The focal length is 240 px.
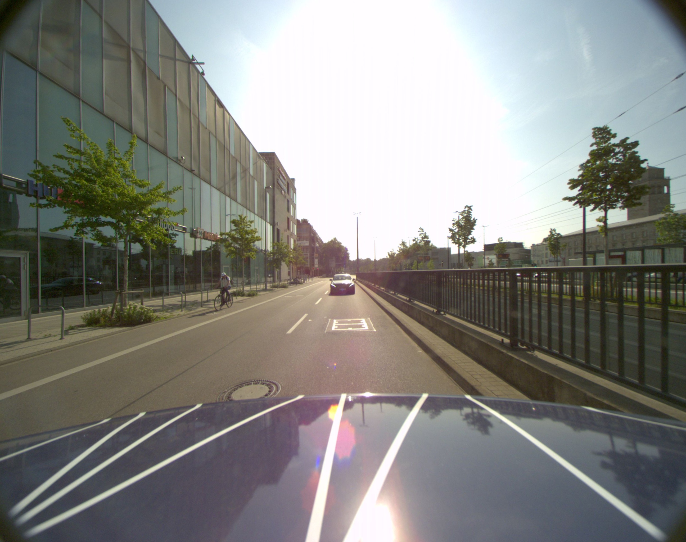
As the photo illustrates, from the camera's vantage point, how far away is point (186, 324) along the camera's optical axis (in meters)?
8.75

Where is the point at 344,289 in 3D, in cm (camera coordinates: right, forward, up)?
(5, 1711, -110)

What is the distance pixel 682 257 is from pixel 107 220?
32366mm

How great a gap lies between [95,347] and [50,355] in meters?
0.73

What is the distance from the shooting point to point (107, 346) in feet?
20.5

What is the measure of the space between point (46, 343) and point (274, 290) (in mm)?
17837

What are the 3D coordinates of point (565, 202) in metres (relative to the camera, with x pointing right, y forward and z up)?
(8.05, 8.78, 2.61)

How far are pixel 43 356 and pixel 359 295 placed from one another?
13820mm

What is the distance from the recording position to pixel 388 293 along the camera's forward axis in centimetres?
1209

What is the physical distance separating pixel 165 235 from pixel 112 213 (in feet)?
9.17

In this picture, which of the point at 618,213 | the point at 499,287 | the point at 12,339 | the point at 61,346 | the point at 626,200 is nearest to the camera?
the point at 499,287

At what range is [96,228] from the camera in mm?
7497

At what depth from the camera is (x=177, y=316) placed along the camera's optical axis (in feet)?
33.3

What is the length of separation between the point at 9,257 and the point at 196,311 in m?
5.89

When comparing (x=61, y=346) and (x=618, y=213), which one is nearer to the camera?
(x=61, y=346)

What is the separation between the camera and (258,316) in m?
9.78

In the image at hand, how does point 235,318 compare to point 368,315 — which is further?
point 235,318

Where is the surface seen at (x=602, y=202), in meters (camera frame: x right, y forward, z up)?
(8.91, 8.31, 2.45)

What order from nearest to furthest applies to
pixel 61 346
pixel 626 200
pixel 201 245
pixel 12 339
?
1. pixel 61 346
2. pixel 12 339
3. pixel 626 200
4. pixel 201 245

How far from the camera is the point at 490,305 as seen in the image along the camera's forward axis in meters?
3.47

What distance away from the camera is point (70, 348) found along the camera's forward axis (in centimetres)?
598

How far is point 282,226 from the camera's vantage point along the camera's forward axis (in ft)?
139

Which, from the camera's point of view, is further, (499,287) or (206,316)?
(206,316)
